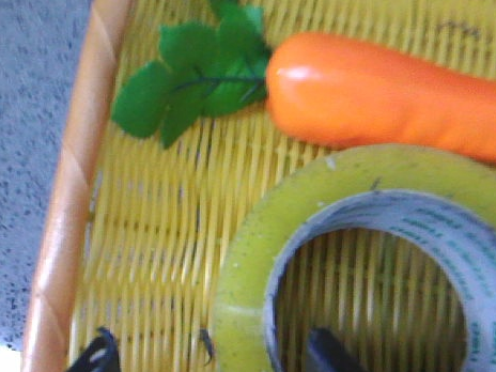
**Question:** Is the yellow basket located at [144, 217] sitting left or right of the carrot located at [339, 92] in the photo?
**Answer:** Left.

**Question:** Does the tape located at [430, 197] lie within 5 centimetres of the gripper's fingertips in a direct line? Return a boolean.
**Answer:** False

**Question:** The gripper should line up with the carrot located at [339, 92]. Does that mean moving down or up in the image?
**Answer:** Up.

